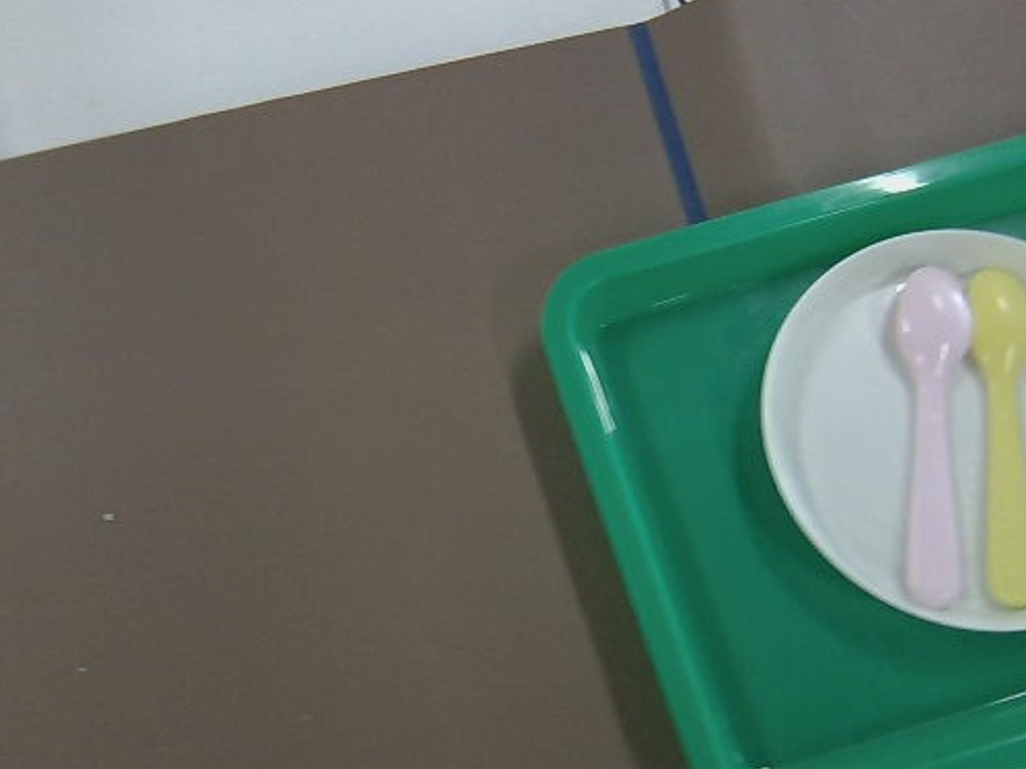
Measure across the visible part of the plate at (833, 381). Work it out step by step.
True size ≈ 18.2 cm
Opposite edges: (960, 231), (960, 626)
Apparent size = 626 − 231 = 395 px
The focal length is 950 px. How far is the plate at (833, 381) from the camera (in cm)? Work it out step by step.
Distance = focal length × true size ÷ apparent size = 950 × 18.2 ÷ 395 = 43.8 cm
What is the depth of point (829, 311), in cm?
44.1
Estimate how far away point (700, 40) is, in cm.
48.7
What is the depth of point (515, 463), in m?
0.442
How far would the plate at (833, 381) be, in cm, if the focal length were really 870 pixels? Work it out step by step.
Distance = focal length × true size ÷ apparent size = 870 × 18.2 ÷ 395 = 40.1 cm
